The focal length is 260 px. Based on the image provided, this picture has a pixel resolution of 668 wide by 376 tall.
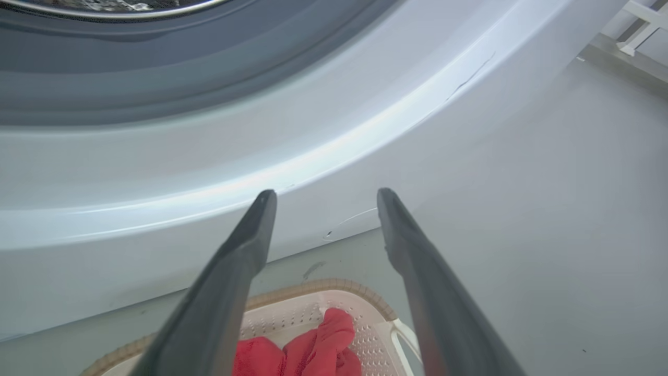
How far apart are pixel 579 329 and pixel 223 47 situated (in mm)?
664

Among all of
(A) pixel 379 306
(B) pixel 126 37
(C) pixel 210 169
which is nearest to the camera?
(B) pixel 126 37

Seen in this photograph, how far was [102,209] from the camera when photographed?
175mm

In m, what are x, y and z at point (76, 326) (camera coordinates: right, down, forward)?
(-0.332, 0.188, 0.319)

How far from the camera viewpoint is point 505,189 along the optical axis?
584mm

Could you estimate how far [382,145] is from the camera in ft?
0.68

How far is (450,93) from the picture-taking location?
0.18 metres

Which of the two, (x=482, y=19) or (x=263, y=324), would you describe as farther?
(x=263, y=324)

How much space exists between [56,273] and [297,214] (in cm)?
20.7

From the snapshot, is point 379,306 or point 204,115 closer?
point 204,115

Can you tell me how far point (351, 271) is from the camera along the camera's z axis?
42.0 cm

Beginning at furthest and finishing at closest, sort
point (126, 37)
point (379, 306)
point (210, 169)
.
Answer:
point (379, 306)
point (210, 169)
point (126, 37)

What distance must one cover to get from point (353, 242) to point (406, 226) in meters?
0.37

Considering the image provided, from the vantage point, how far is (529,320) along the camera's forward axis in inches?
16.91

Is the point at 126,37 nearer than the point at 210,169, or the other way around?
the point at 126,37

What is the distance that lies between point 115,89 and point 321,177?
140mm

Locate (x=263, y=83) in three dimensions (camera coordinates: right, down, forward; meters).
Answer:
(-0.039, -0.055, 0.145)

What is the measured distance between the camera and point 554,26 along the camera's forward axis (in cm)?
15.2

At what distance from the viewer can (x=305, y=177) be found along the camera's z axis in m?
0.21

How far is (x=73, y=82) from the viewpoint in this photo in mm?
113

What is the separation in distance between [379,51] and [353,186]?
12.7cm

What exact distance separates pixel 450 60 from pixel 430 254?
0.15 m

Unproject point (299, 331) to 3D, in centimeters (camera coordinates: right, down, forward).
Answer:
(-4.1, 18.8, 32.4)
